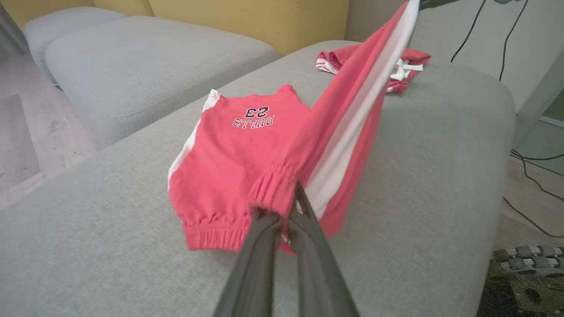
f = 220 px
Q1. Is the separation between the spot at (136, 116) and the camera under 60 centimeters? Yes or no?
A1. yes

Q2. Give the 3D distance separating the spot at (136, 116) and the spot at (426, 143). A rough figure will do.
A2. 56 centimeters

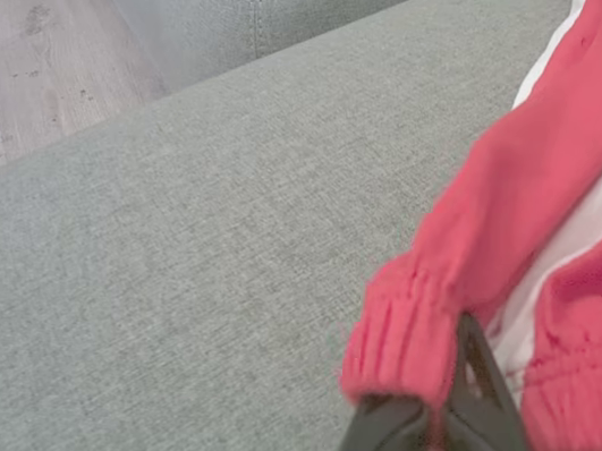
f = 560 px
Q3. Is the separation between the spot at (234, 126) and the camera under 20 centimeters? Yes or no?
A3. no

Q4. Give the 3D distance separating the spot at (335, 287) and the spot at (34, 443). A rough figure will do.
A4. 9 centimeters

